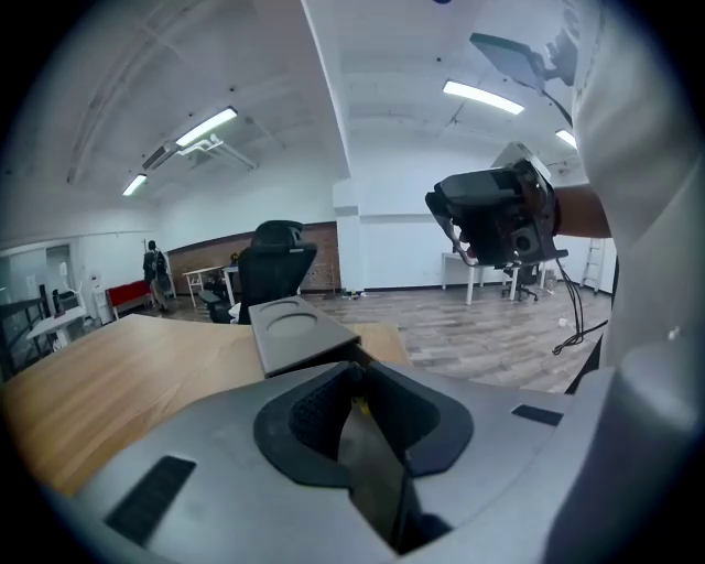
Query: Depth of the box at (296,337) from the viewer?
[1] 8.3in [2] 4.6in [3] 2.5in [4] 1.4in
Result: [1] 8.3in
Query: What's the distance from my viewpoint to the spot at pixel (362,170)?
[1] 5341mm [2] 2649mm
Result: [2] 2649mm
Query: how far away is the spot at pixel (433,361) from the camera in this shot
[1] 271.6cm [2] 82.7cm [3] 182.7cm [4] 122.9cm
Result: [4] 122.9cm
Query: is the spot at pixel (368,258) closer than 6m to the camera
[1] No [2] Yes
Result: [2] Yes
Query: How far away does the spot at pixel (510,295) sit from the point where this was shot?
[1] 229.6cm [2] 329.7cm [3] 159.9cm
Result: [1] 229.6cm
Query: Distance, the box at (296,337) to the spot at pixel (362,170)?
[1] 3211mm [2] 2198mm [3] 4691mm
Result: [1] 3211mm
